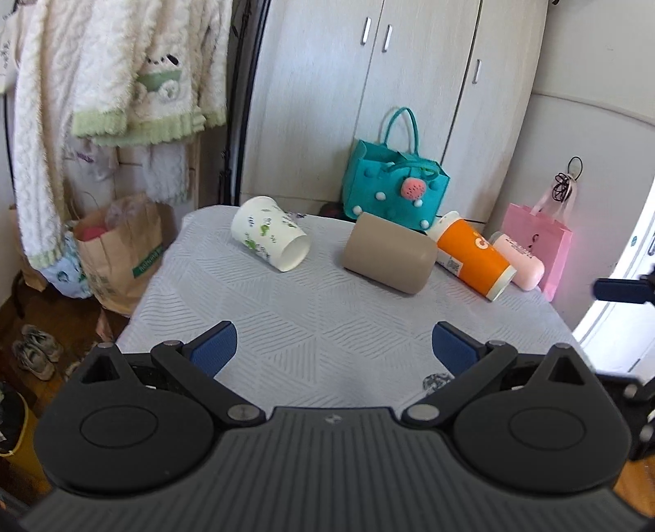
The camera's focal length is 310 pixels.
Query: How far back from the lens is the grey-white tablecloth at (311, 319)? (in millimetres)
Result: 310 millimetres.
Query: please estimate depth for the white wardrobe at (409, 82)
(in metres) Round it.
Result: The camera is 0.88 metres from the white wardrobe at (409, 82).
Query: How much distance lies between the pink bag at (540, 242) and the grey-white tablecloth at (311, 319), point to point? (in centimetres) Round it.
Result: Roughly 93 centimetres in a straight line.
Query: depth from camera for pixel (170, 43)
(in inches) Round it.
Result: About 18 inches from the camera.
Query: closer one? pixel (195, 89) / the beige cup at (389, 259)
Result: Pretty sure it's the beige cup at (389, 259).
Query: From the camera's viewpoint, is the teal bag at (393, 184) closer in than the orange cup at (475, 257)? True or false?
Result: false
